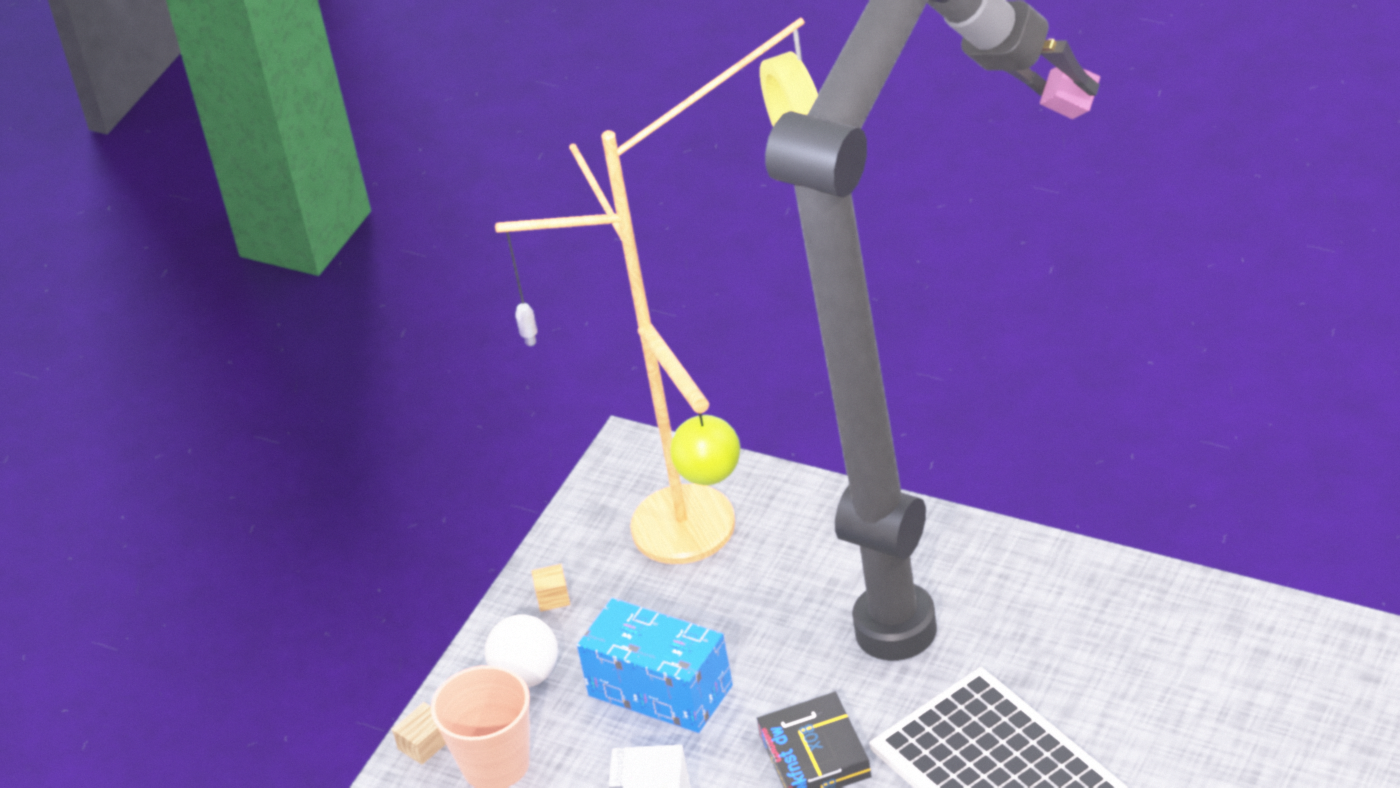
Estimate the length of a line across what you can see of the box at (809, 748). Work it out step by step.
True size ≈ 8.0 cm
Edges: (771, 761), (856, 733)
Size in pixels = sqrt((856 - 771)^2 + (761 - 733)^2) = 89 px
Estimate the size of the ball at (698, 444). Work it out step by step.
True size ≈ 6.1 cm
Edges: (680, 426), (729, 475)
Size in pixels = sqrt((729 - 680)^2 + (475 - 426)^2) = 69 px
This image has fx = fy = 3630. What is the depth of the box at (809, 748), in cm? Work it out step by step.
Depth = focal length * true size / size in pixels = 3630 * 8.0 / 89 = 326.3 cm
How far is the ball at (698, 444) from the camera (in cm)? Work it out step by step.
Depth = focal length * true size / size in pixels = 3630 * 6.1 / 69 = 320.9 cm
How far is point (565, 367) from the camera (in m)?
4.78
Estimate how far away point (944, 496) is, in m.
4.51
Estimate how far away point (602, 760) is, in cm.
327.8
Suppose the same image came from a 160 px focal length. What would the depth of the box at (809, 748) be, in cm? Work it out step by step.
Depth = focal length * true size / size in pixels = 160 * 8.0 / 89 = 14.4 cm
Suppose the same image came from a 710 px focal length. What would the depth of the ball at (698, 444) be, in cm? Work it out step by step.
Depth = focal length * true size / size in pixels = 710 * 6.1 / 69 = 62.8 cm
